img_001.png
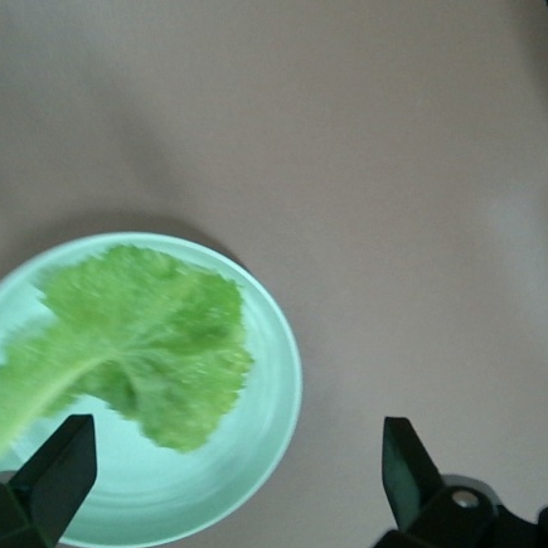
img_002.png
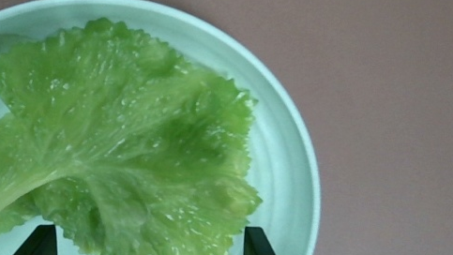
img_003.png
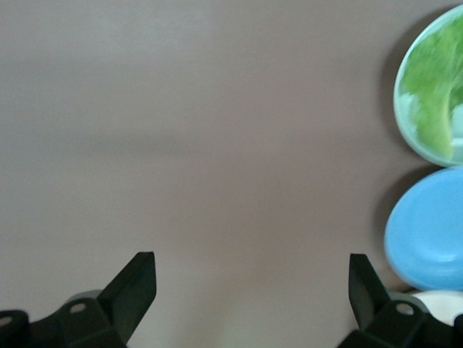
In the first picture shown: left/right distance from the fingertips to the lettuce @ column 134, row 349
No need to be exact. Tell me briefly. It comes to 69 millimetres left.
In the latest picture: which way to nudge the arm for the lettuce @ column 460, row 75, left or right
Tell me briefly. Right, judging by the image.
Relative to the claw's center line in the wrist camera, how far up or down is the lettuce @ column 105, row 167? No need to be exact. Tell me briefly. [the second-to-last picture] Approximately 40 millimetres up.
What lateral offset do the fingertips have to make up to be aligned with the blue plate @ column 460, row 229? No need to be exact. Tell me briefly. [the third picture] Something like 281 millimetres right.
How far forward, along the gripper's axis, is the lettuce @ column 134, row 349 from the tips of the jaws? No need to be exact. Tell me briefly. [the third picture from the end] About 120 millimetres, forward only.
